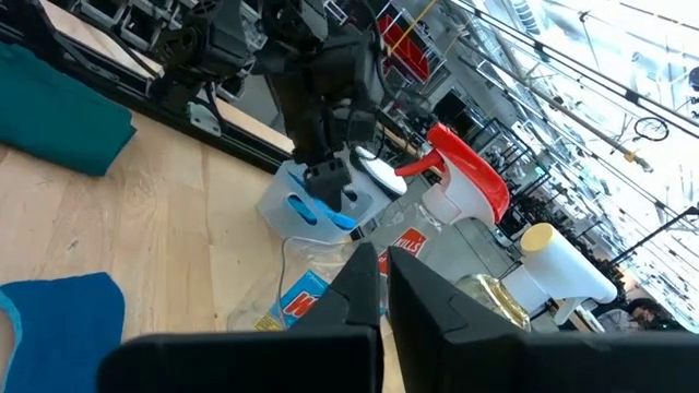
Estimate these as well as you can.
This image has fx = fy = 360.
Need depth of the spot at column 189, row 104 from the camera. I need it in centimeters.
Around 52.9 centimeters.
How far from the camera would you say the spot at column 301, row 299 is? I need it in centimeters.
Roughly 31.6 centimeters.
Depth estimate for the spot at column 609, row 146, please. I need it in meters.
Maybe 4.712 meters.
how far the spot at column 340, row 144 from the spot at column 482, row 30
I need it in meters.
Straight line: 5.692 meters.
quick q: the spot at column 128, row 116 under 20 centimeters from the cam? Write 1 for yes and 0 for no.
0
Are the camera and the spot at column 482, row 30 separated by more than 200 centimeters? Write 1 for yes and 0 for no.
1
